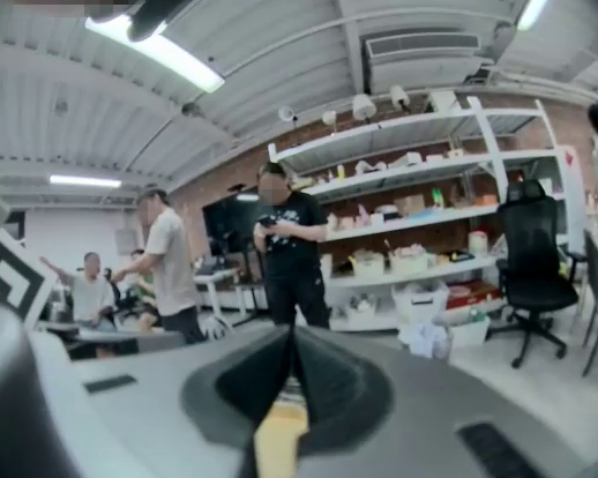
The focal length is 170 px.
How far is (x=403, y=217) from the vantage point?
4.480 feet

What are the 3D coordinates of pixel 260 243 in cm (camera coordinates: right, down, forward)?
(-23.3, 2.4, 103.0)

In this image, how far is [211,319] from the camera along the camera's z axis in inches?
58.70

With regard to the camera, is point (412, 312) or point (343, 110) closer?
point (412, 312)

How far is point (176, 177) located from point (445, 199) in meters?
4.52

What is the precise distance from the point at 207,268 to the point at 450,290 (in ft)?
9.44

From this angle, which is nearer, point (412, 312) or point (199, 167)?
point (412, 312)

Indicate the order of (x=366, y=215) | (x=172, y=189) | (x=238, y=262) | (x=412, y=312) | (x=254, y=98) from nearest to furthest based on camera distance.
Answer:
1. (x=412, y=312)
2. (x=366, y=215)
3. (x=254, y=98)
4. (x=238, y=262)
5. (x=172, y=189)

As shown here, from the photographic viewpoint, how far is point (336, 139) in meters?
1.34

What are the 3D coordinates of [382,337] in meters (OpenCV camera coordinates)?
(0.745, 0.871, 1.331)

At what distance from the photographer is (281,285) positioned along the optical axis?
1.06m

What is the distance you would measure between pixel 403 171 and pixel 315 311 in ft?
3.99

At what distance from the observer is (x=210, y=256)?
7.737ft

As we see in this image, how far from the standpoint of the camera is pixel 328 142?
4.547 feet

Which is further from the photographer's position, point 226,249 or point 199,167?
point 199,167

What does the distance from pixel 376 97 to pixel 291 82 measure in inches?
39.66

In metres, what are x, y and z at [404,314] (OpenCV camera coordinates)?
(0.826, 0.588, 1.175)

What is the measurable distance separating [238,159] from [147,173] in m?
2.05

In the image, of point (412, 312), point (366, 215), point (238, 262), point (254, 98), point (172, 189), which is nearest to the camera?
point (412, 312)

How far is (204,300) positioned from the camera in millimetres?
2875

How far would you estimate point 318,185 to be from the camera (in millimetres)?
1550

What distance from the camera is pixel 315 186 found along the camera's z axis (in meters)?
1.56

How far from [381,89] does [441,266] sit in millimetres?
1969
